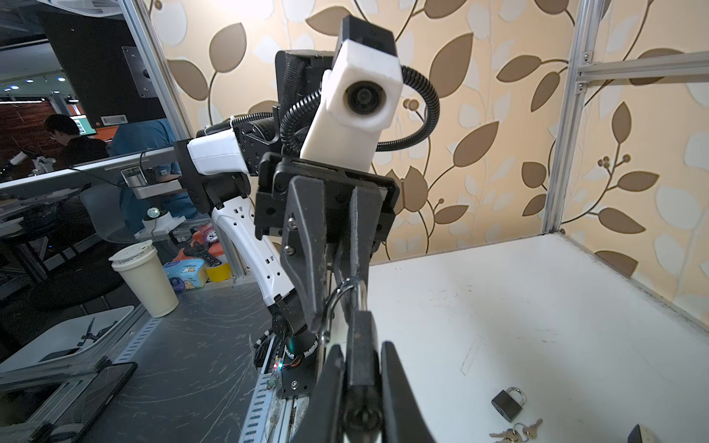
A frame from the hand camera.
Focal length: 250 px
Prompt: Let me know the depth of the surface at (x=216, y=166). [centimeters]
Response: 38.1 centimeters

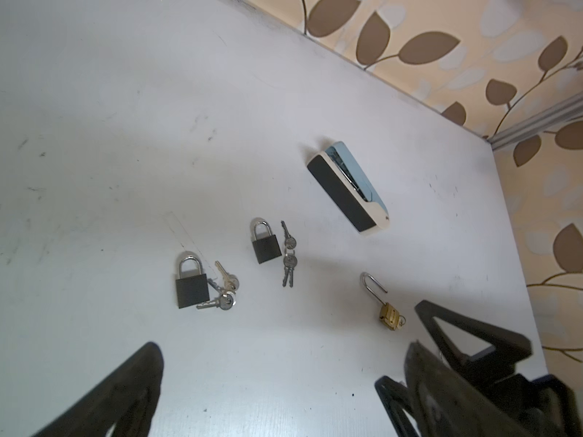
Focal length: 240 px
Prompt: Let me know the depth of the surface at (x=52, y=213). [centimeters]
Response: 22.8 centimeters

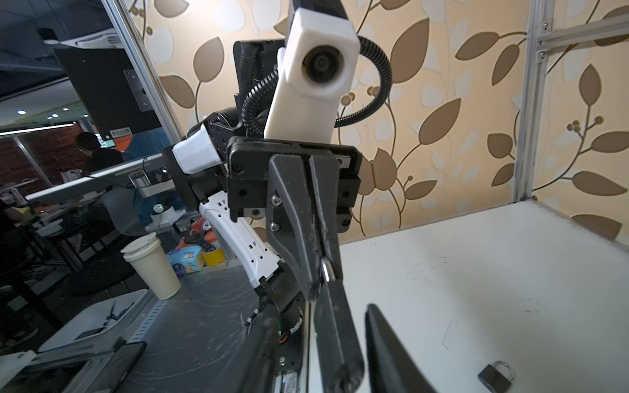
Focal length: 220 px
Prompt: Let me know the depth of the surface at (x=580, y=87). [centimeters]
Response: 52.8 centimeters

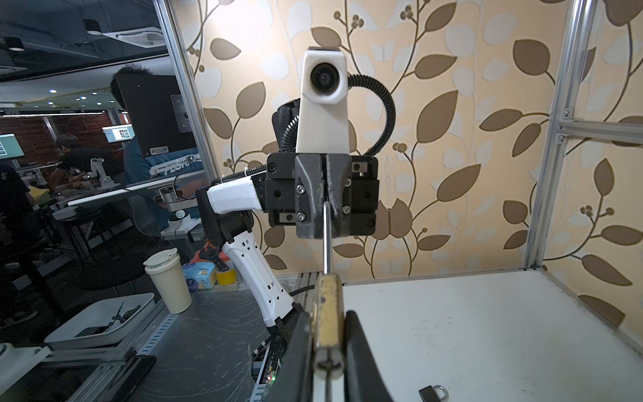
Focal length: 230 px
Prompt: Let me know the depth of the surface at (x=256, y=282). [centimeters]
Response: 47.3 centimeters

